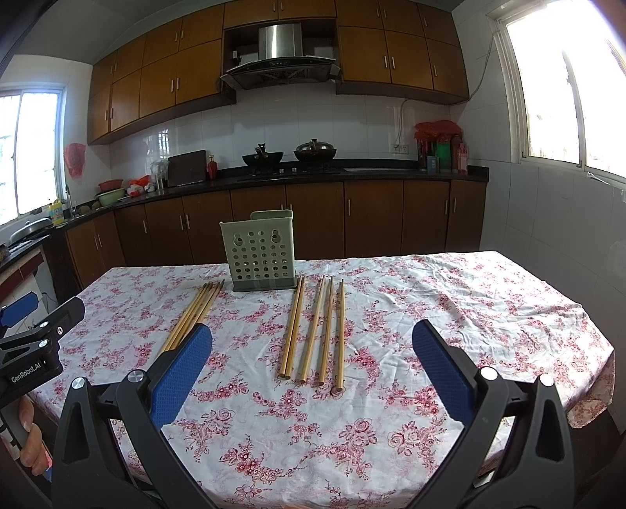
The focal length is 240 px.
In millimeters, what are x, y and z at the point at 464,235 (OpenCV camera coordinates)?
(1218, -154, 1662)

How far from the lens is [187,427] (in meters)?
0.19

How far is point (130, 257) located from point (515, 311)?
2427 mm

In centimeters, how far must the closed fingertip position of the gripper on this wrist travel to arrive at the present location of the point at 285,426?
16.2

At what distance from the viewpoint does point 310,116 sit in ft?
6.14

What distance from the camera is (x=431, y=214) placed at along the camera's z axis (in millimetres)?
1604

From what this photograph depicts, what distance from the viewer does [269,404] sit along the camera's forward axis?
0.23 meters

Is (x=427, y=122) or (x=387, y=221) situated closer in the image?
(x=387, y=221)

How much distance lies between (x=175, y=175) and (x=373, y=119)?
75.17 inches

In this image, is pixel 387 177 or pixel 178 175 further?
pixel 178 175

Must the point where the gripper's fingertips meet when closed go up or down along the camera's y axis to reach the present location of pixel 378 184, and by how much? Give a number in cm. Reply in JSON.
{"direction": "up", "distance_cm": 50.6}

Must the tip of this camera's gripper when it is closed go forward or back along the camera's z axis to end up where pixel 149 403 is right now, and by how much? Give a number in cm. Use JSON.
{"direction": "back", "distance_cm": 7.5}

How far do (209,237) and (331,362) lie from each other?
5.206 feet

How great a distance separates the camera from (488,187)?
1.50 meters

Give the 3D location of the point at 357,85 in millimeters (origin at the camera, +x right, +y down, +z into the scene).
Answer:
(349, -1322, 1536)

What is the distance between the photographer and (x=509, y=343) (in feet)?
0.84

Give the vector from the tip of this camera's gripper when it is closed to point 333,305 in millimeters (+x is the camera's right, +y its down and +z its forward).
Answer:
(36, 53, 285)

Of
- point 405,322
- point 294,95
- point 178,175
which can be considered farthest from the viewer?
point 178,175

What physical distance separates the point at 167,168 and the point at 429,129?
2439 mm

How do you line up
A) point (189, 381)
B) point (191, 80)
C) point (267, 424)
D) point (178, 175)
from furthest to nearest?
point (178, 175), point (191, 80), point (267, 424), point (189, 381)

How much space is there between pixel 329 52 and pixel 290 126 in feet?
2.78

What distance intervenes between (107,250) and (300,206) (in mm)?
1656

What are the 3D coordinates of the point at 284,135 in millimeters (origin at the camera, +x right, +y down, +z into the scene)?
(-247, -1037, 1927)

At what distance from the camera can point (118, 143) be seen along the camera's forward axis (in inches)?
72.86

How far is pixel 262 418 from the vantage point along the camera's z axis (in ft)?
0.69

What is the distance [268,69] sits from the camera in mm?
1364
